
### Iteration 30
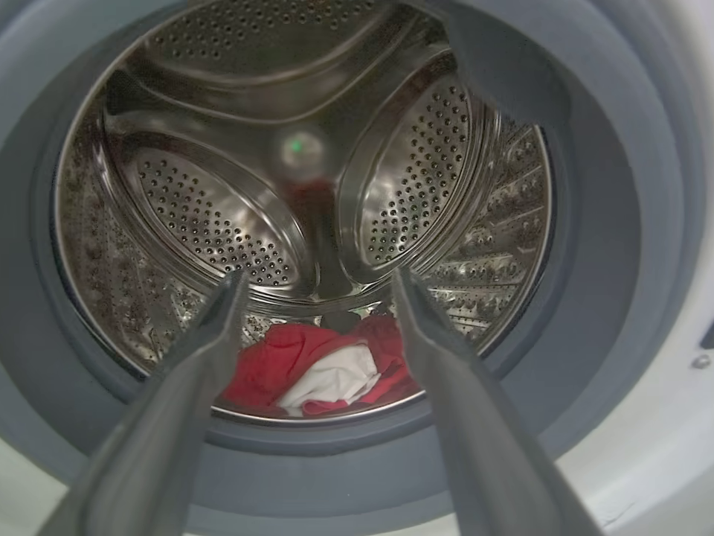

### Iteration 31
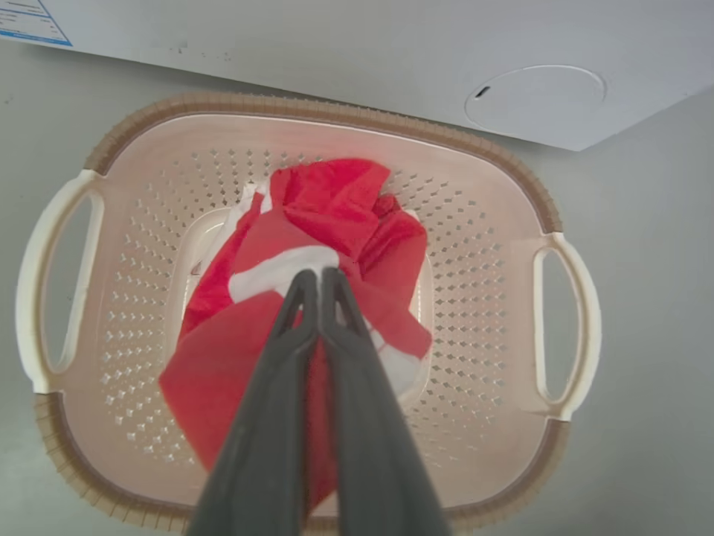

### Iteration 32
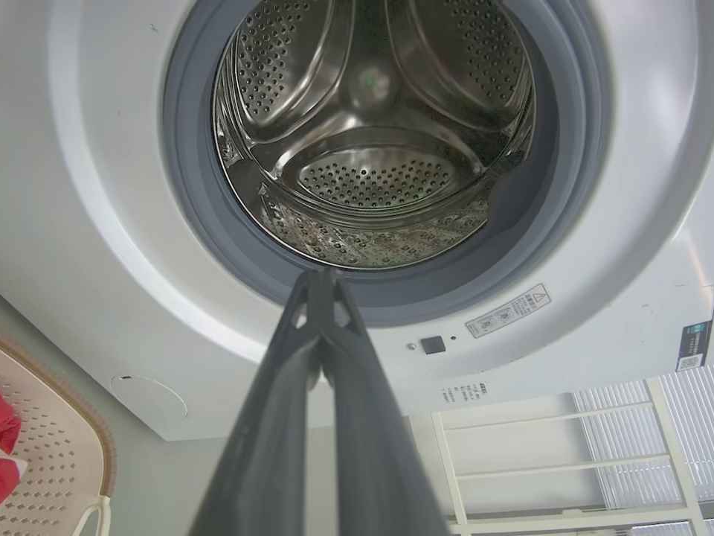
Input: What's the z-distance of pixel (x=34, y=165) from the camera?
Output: 29.0 cm
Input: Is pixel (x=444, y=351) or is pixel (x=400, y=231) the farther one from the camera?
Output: pixel (x=400, y=231)
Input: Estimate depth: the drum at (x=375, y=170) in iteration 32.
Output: 70.3 cm
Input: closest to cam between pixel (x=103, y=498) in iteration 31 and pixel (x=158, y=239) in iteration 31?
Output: pixel (x=103, y=498) in iteration 31
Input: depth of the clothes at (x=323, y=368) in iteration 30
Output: 35.1 cm
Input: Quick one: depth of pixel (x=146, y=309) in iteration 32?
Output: 38.2 cm
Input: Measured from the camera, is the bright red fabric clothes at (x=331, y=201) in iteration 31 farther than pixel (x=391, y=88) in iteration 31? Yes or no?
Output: no
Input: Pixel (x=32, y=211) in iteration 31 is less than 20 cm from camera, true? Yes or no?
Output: no
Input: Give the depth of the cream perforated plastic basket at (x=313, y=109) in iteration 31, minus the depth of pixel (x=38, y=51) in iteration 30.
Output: 13.5 cm
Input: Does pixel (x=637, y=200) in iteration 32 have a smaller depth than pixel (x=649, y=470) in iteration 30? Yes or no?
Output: no
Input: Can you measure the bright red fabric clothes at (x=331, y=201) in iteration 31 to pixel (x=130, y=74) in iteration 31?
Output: 27.9 cm
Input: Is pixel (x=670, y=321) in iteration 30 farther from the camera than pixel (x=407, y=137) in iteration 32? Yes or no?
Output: no
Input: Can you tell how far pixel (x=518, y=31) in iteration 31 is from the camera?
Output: 26.2 cm
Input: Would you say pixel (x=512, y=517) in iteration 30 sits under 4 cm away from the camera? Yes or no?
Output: no
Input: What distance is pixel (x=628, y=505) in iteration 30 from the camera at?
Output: 25.2 cm
